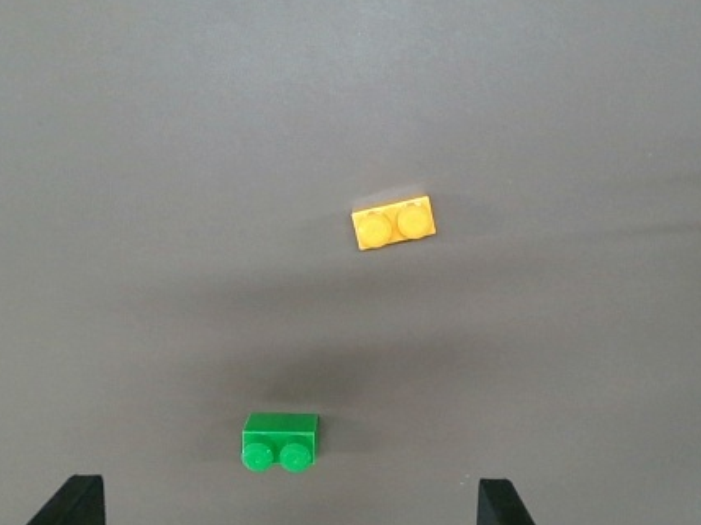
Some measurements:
For a person standing opposite the camera and facing it, which side of the yellow block seen at (403, 221) is the green two-stud brick seen at (284, 439) on from their point of view, left or right? right
A hand sweeping in sideways from the right side of the frame would come level with which one first, the green two-stud brick seen at (284, 439) or the yellow block seen at (403, 221)? the yellow block
If the photo is rotated 90 degrees clockwise, which ends up farther left: the green two-stud brick seen at (284, 439) or the yellow block seen at (403, 221)? the green two-stud brick
If the image is revealed gradually from the bottom up, which of the green two-stud brick seen at (284, 439) or the yellow block seen at (403, 221) appears last? the yellow block
